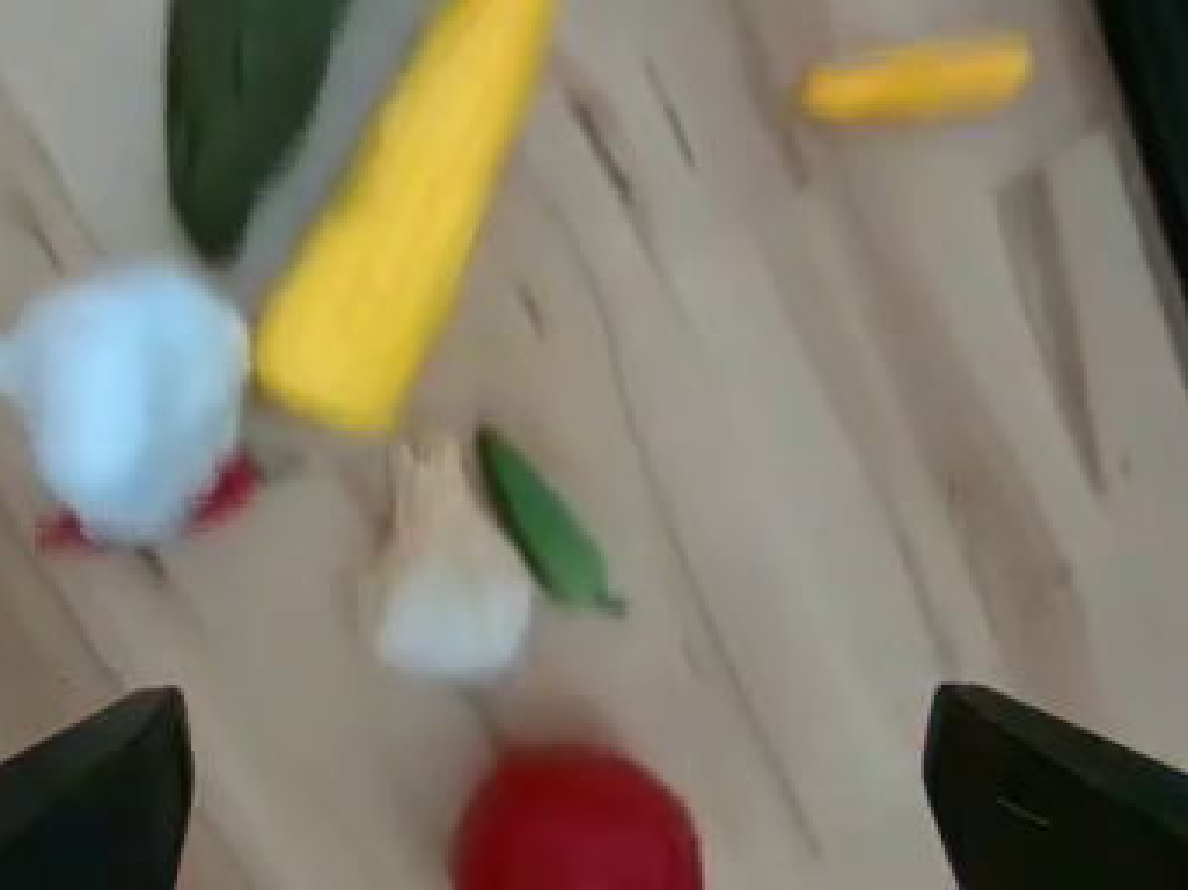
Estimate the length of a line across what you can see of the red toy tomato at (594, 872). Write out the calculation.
Physical span ≈ 6.2 cm
Endpoints: (453, 872), (699, 872)
Span in the image = 699 - 453 = 246 px
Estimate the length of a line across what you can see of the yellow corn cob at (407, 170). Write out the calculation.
Physical span ≈ 3.0 cm
Endpoints: (364, 149), (485, 209)
Span in the image = √((485 - 364)² + (209 - 149)²) = 135 px
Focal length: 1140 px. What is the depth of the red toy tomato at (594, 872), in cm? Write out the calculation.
Depth = focal length × physical span / span in the image = 1140 × 6.2 / 246 = 28.7 cm
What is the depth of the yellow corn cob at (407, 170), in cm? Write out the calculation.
Depth = focal length × physical span / span in the image = 1140 × 3.0 / 135 = 25.3 cm
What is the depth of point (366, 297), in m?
0.254
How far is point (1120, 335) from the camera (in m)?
0.337
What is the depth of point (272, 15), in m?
0.243
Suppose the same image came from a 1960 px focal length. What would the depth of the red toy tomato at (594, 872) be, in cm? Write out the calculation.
Depth = focal length × physical span / span in the image = 1960 × 6.2 / 246 = 49.4 cm
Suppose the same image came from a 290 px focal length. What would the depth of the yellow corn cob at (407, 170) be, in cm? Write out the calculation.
Depth = focal length × physical span / span in the image = 290 × 3.0 / 135 = 6.4 cm
